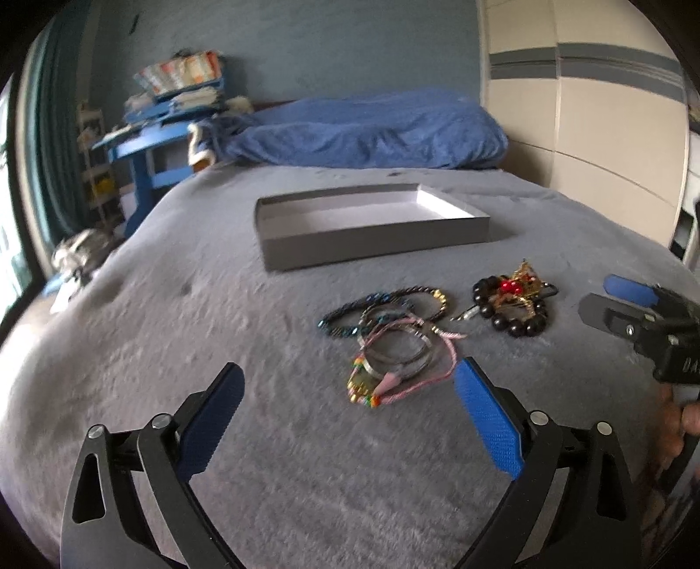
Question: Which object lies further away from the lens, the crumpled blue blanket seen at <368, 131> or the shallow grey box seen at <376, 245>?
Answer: crumpled blue blanket

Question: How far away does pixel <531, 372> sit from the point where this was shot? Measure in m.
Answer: 0.147

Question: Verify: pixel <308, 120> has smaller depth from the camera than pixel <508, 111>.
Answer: yes

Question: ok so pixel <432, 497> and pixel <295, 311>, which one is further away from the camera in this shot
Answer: pixel <295, 311>

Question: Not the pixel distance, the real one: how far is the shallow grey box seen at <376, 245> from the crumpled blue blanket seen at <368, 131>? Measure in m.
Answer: 0.916

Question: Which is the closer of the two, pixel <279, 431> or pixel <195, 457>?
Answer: pixel <195, 457>

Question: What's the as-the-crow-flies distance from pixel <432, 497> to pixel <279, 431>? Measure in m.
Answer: 0.084

